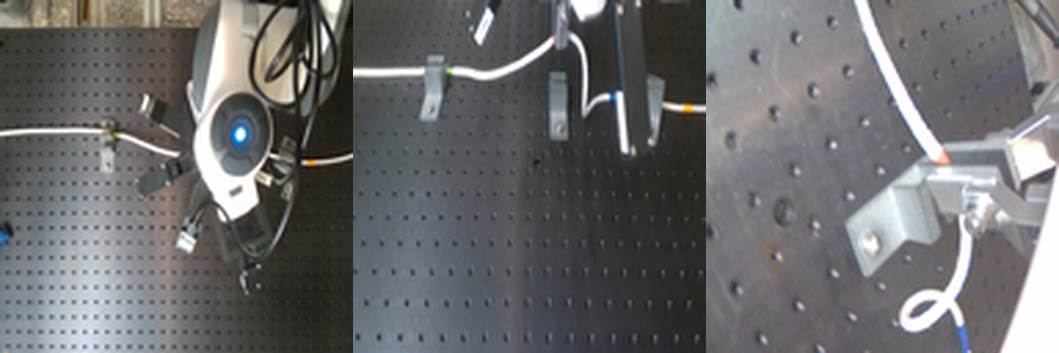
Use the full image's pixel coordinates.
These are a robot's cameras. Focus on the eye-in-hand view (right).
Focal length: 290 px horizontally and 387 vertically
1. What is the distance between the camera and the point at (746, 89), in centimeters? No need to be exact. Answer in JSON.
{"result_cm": 13}
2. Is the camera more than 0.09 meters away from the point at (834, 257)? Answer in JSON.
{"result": true}
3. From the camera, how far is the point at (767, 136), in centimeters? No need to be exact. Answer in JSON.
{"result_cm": 14}
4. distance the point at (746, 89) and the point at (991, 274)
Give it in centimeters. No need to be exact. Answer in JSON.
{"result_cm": 23}
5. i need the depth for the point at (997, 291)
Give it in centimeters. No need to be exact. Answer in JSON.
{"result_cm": 26}
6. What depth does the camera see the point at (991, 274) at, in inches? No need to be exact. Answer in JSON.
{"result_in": 10}
